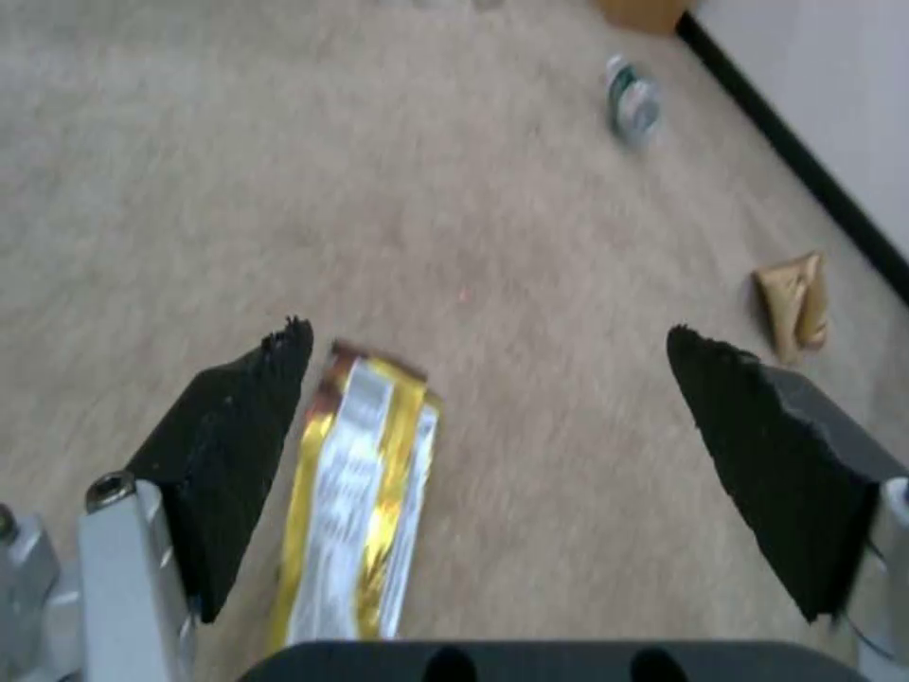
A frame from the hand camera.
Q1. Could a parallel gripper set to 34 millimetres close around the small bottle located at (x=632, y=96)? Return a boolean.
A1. False

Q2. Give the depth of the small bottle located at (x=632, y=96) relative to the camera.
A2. Around 643 millimetres.

